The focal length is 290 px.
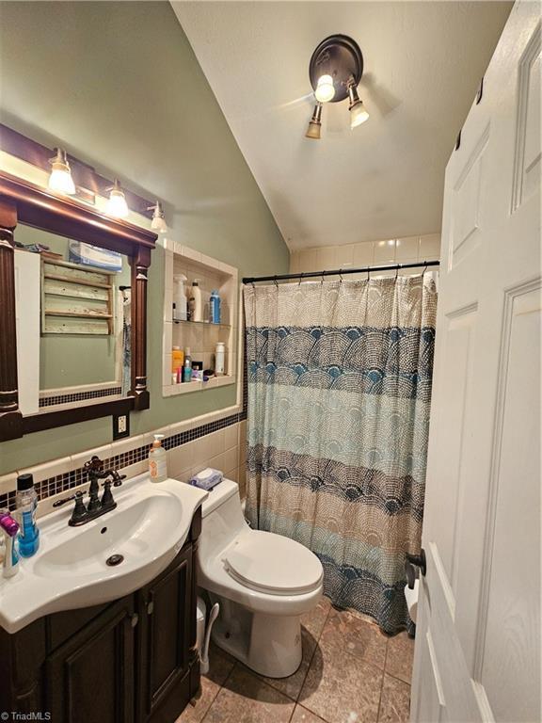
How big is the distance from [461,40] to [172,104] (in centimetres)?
122

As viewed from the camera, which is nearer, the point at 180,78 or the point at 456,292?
the point at 456,292

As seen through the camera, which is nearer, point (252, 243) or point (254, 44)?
point (254, 44)

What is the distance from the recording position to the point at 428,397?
1.48 meters

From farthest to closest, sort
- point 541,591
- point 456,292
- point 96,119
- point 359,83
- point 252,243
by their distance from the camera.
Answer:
point 252,243
point 359,83
point 96,119
point 456,292
point 541,591

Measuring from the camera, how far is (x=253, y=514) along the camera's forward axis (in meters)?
2.04

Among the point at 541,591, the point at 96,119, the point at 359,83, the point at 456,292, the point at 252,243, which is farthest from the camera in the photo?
the point at 252,243

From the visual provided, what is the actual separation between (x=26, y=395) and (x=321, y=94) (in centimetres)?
158

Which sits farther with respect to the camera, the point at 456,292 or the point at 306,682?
the point at 306,682

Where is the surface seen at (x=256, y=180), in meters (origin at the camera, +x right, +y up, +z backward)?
(-0.10, 1.18, -1.90)

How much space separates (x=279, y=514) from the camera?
6.35 feet

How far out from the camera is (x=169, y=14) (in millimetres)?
1231

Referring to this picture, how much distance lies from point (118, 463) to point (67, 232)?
3.11ft

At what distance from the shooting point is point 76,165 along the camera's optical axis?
3.50 ft

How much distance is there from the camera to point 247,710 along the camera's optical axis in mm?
1220

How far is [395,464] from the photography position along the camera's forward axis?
1561mm

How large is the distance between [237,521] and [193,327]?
43.8 inches

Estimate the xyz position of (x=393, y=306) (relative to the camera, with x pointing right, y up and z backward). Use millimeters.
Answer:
(646, 289, -1536)

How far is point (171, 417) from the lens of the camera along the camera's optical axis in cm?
153

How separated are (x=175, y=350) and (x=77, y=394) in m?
0.52

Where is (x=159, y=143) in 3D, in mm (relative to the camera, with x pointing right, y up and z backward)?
(-511, 998, -1338)

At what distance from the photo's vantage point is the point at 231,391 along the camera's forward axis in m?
1.96

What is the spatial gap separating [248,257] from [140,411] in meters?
1.22
